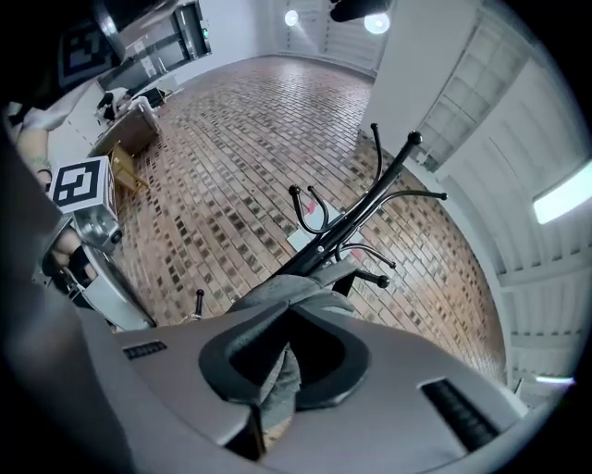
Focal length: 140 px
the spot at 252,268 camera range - 642 millimetres
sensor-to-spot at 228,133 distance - 942 millimetres
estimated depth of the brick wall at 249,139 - 914 millimetres
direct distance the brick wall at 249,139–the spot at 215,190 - 493 millimetres
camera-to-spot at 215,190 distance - 770 millimetres
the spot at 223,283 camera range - 615 millimetres
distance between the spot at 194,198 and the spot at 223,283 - 556 millimetres
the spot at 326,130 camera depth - 960 millimetres
